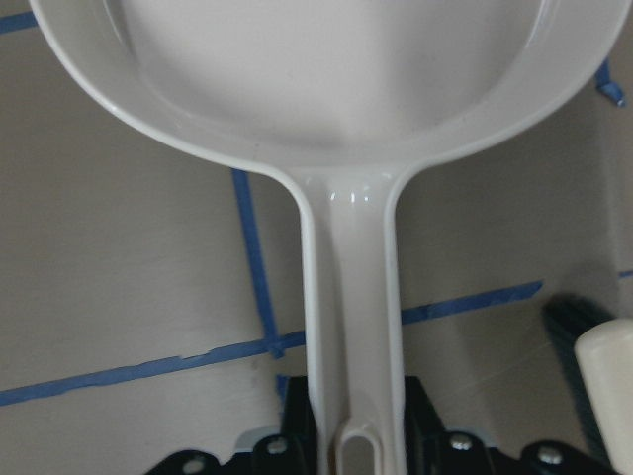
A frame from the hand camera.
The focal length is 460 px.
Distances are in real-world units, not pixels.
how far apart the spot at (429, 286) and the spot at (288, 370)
My estimate is 112 millimeters.
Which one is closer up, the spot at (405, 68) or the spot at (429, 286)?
The spot at (405, 68) is nearer the lens.
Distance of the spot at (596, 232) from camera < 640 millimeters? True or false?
True.
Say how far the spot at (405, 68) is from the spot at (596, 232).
That's roughly 195 millimeters.
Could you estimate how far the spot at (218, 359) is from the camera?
313 millimeters, roughly.
